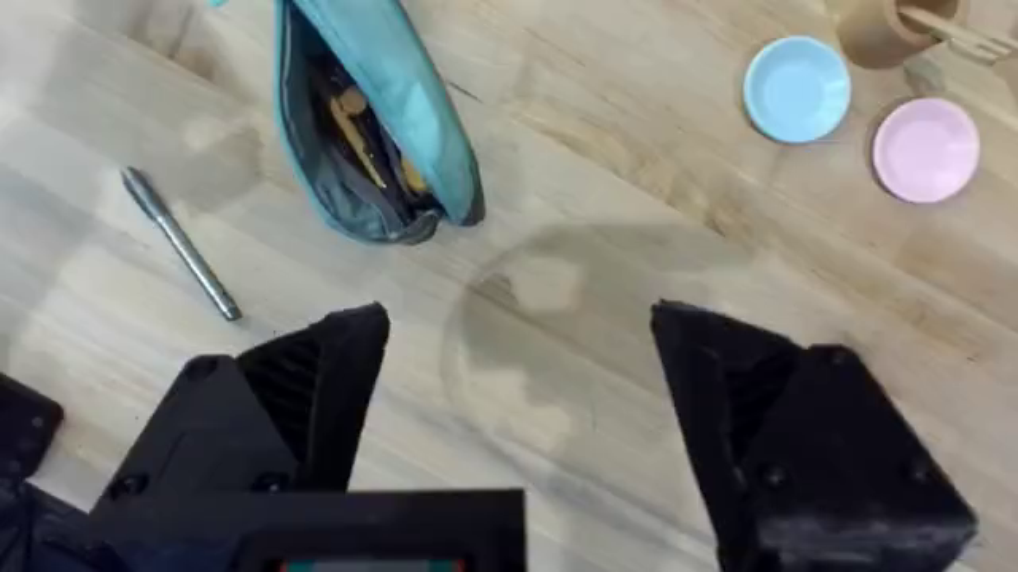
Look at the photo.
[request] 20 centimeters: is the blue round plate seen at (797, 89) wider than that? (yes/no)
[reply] No.
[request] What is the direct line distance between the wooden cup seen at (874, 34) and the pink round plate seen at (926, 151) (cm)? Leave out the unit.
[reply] 10.3
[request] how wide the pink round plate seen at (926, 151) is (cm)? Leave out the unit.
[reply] 7.8
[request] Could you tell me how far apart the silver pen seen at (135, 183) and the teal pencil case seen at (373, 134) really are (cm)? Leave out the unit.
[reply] 19.3
